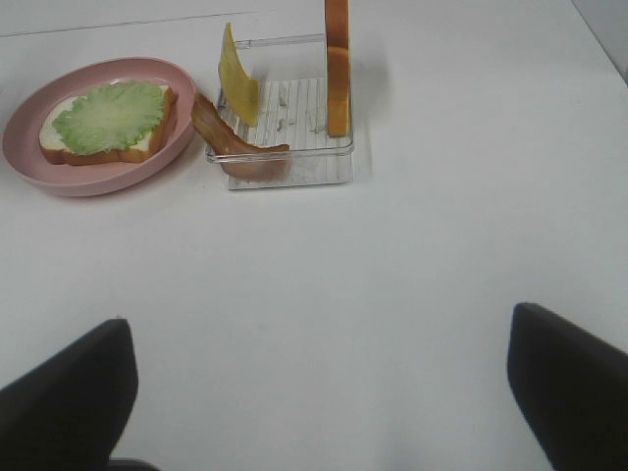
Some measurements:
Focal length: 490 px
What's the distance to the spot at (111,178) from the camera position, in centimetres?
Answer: 46.2 centimetres.
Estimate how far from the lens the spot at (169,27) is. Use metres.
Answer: 0.680 metres.
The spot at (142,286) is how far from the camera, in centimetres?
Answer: 41.5 centimetres.
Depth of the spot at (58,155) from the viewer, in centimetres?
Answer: 50.4 centimetres.
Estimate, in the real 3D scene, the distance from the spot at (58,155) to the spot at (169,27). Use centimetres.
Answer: 27.2 centimetres.
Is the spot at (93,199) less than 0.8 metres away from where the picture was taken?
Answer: Yes.
